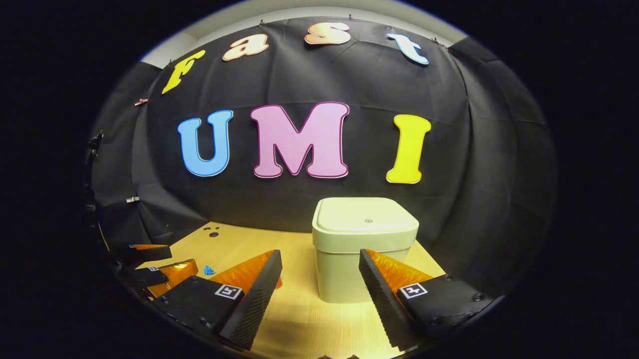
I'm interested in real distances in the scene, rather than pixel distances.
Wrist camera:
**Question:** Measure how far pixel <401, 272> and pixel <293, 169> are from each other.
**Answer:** 51.8 centimetres.

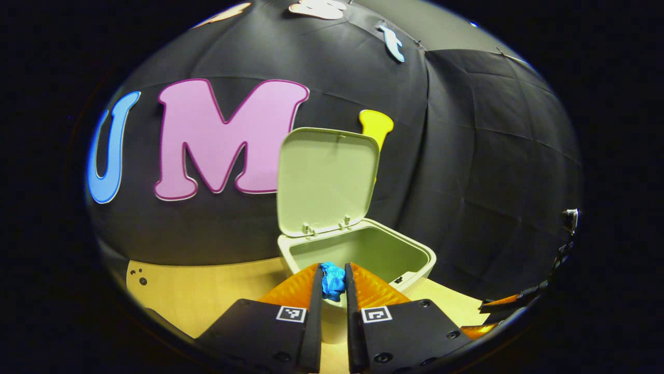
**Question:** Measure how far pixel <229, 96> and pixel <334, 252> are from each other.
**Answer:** 44.1 centimetres.

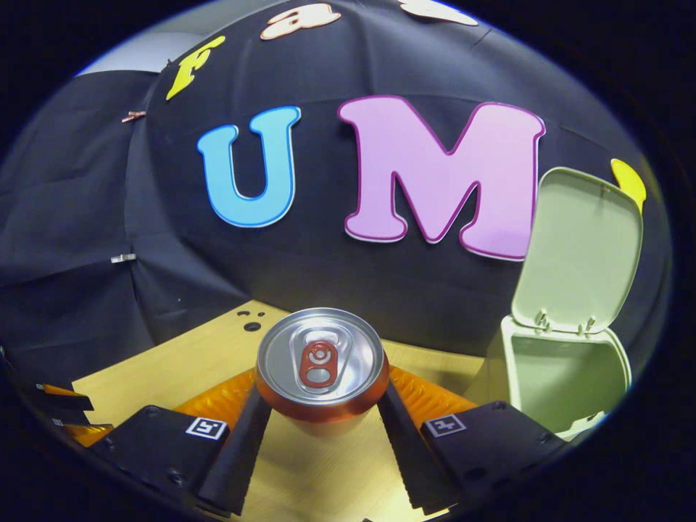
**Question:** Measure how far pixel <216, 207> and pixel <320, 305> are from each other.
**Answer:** 40.3 centimetres.

